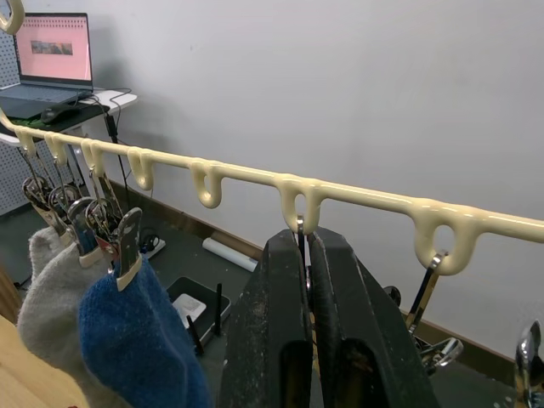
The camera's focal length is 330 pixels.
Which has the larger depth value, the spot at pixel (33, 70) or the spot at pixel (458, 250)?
spot at pixel (33, 70)
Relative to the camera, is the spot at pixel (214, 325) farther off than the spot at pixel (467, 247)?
Yes.
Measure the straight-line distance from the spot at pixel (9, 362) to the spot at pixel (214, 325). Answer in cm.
75.2
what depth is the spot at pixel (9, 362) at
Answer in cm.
32.2
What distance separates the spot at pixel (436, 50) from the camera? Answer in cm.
69.3
